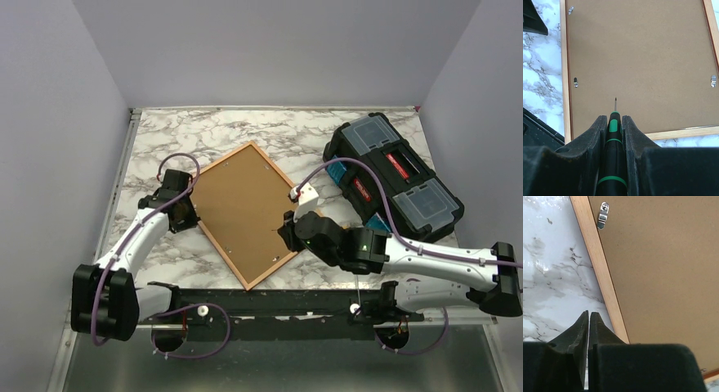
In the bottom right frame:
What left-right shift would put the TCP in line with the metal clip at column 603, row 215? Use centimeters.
1.1 centimeters right to line up with the metal clip at column 603, row 215.

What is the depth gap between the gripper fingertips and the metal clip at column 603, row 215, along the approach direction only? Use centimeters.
Roughly 7.2 centimeters.

